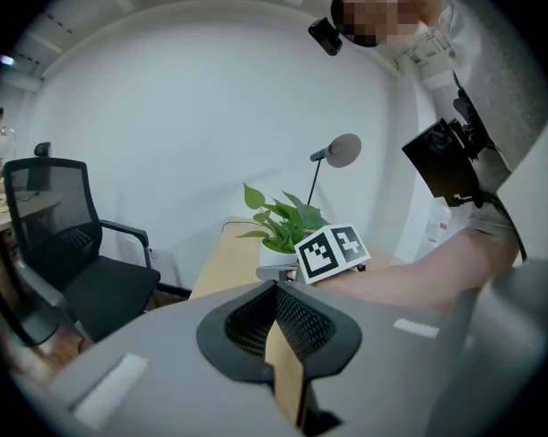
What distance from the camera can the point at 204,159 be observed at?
2.307ft

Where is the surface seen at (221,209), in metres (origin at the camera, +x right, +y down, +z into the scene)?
(-0.316, -0.052, 0.791)

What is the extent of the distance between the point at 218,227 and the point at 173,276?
54.8 centimetres

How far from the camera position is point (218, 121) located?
66.2 centimetres

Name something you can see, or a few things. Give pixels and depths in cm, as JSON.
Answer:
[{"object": "plant", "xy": [283, 225], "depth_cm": 27.1}]

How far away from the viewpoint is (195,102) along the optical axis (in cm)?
59.8

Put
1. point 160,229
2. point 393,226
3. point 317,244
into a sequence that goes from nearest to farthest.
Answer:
point 317,244 → point 160,229 → point 393,226

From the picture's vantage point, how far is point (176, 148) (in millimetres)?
649

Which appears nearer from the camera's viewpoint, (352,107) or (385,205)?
(352,107)

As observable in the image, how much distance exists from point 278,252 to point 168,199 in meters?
0.823

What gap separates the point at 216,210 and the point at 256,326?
79.4cm

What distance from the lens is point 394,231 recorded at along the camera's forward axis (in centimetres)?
91.7

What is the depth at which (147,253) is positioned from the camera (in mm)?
537

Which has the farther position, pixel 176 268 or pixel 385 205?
pixel 385 205

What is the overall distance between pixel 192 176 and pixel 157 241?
0.516 metres

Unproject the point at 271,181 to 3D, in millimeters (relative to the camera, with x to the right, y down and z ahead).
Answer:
(-16, -228, 809)

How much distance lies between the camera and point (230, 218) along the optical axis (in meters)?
0.811

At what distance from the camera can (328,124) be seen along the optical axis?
78.1 cm
